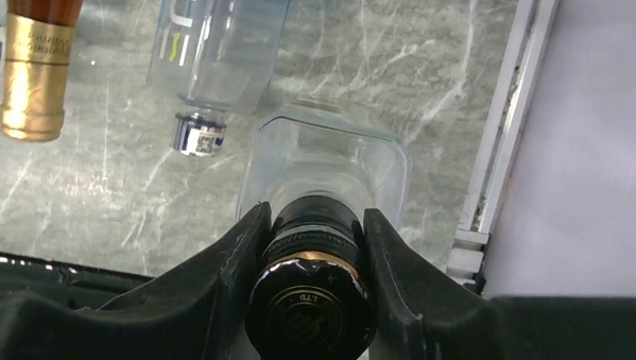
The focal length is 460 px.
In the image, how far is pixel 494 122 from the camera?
0.392 meters

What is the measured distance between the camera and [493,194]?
419mm

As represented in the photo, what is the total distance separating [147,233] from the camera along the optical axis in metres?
0.405

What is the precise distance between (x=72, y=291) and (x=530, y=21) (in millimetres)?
460

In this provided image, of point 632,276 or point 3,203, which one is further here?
point 3,203

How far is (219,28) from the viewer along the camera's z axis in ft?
0.873

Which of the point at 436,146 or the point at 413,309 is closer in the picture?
the point at 413,309

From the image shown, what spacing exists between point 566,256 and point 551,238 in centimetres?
2.5

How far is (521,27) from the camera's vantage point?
374mm

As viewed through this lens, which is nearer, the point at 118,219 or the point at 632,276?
the point at 632,276

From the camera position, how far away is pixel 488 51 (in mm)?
376

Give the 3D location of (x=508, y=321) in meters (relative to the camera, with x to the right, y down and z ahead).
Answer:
(0.015, 0.011, 0.035)

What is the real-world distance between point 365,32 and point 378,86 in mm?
45

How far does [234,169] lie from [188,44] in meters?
0.141

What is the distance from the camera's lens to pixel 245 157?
391 millimetres

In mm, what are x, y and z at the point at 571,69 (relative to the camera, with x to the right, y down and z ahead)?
(215, -93, 376)

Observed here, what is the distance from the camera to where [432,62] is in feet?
1.234

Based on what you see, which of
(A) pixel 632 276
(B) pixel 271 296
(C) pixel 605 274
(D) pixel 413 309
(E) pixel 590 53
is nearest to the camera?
(D) pixel 413 309

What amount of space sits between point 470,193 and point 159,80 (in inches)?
10.80

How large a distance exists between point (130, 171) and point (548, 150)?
0.359m

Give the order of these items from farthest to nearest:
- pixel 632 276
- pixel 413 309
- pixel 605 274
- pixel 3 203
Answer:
pixel 3 203 → pixel 605 274 → pixel 632 276 → pixel 413 309

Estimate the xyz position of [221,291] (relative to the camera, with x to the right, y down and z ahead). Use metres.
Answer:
(-0.018, 0.020, 0.086)

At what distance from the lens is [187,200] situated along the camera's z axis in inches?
15.70
